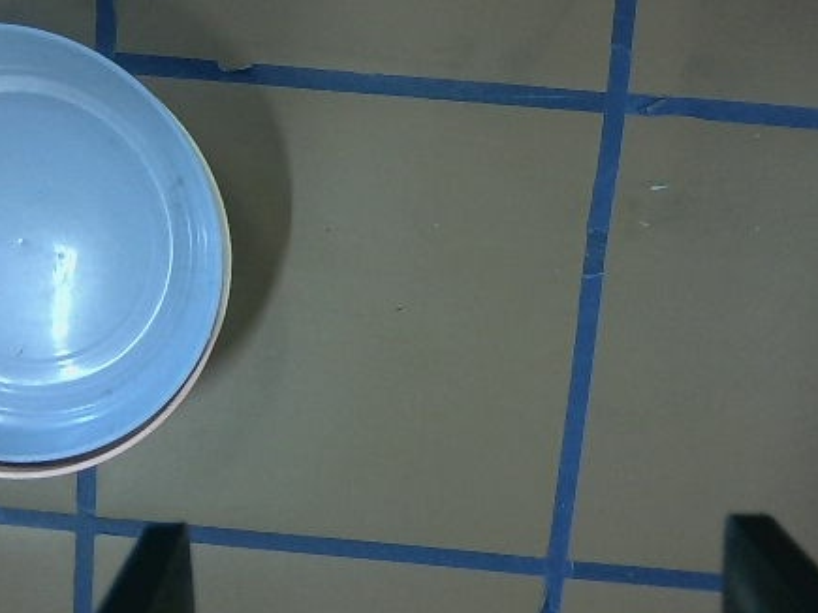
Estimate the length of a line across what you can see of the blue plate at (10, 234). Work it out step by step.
True span ≈ 20.4 cm
Opposite edges: (7, 25), (7, 463)
Apparent span = 463 - 25 = 438 px
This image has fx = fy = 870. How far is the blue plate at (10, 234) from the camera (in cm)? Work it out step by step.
Depth = focal length · true span / apparent span = 870 · 20.4 / 438 = 40.5 cm
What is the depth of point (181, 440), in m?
0.453
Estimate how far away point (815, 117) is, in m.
0.416
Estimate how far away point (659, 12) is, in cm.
41.2
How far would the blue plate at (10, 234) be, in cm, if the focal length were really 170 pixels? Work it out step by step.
Depth = focal length · true span / apparent span = 170 · 20.4 / 438 = 7.9 cm
